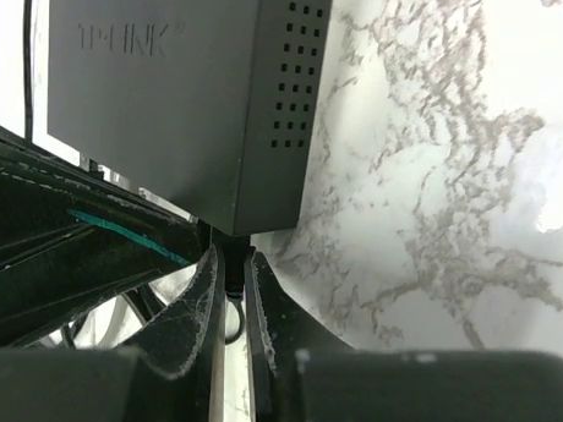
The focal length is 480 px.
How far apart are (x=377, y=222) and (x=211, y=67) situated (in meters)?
0.060

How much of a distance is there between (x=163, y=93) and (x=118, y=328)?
14.7cm

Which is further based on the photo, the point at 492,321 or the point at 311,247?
the point at 311,247

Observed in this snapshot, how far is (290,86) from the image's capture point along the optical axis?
0.411 feet

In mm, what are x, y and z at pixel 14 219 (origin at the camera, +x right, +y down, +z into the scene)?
(-69, 2, 119)

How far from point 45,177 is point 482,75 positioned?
105mm

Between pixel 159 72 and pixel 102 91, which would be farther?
pixel 102 91

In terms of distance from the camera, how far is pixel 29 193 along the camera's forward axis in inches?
4.65

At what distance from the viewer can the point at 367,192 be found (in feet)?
0.410

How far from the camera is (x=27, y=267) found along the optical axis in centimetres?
12.5

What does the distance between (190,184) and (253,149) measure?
2.7cm

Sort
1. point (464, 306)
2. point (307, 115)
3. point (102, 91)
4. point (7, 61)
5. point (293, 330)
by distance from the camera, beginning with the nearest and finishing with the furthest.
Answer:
point (293, 330) → point (464, 306) → point (307, 115) → point (102, 91) → point (7, 61)

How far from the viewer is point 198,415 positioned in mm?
51

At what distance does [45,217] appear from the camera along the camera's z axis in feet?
0.402

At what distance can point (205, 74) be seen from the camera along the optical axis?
0.130 metres

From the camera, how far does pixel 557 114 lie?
0.093 meters

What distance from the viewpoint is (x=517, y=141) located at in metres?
0.098

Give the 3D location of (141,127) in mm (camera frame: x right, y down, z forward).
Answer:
(-48, -28, 160)

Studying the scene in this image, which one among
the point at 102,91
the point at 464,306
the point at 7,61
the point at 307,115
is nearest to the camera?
the point at 464,306

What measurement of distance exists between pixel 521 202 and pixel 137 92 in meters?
0.120

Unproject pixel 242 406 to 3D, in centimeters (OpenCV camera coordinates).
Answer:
(-1.4, 7.0, 17.2)

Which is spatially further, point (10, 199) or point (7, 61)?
point (7, 61)
